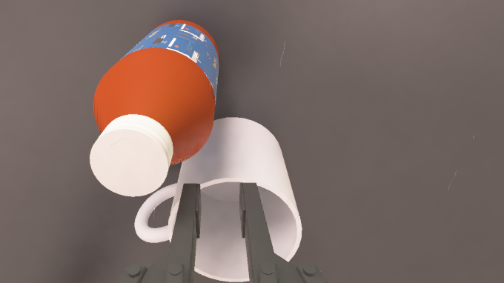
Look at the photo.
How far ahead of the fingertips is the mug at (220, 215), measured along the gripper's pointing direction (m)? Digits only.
0.089
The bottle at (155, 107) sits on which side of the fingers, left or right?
left
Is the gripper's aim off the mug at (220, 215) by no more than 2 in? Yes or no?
no
